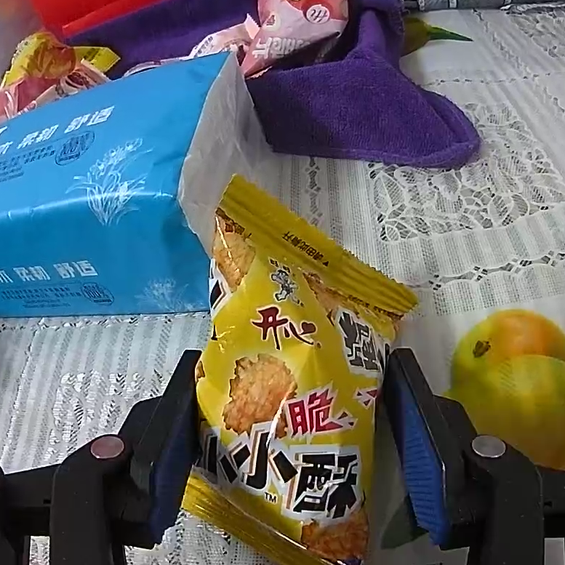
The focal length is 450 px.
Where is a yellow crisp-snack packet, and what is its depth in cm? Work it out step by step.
Pixel: (303, 318)
Opposite edges: (197, 370), (374, 405)
Apparent size = √((374 - 197)² + (405 - 370)²) = 180 px
True size ≈ 4.0 cm
Depth = focal length · true size / apparent size = 450 · 4.0 / 180 = 10.0 cm
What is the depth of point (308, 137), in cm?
19.4
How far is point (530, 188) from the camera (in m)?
0.157
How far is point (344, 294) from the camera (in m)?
0.107
